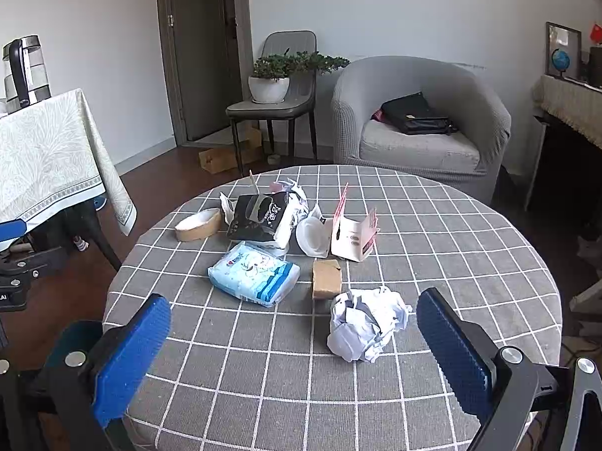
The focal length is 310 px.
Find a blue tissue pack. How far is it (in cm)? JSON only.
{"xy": [254, 272], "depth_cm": 27.2}
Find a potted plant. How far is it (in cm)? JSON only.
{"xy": [273, 82], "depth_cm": 148.7}
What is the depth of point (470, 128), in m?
1.09
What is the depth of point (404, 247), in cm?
31.6
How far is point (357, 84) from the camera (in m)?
1.18
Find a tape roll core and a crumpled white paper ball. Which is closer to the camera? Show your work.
Tape roll core: pixel (197, 225), depth ~ 36.4 cm
Crumpled white paper ball: pixel (365, 324), depth ~ 19.7 cm
Depths: 19.7 < 36.4
Closer to the camera: crumpled white paper ball
